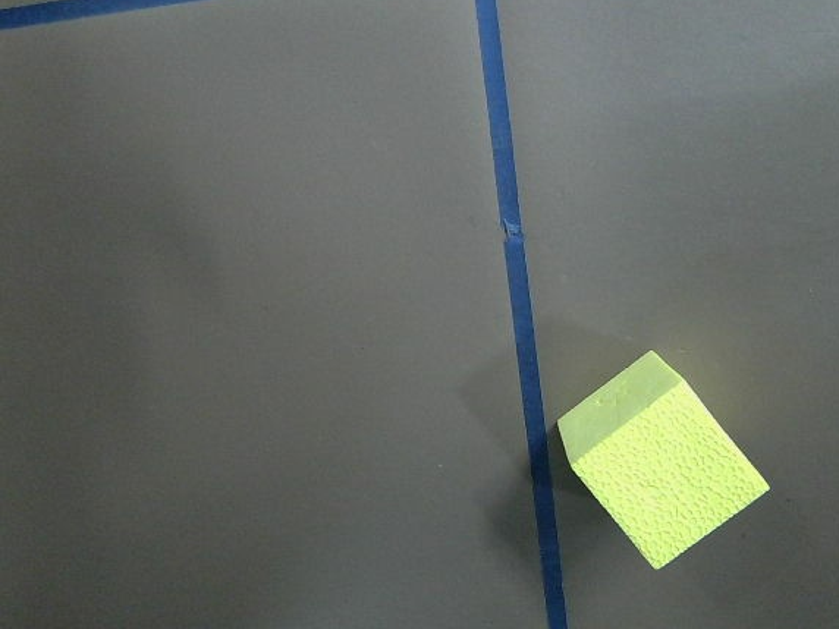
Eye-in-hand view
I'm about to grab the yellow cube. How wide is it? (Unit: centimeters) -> 8.0 centimetres
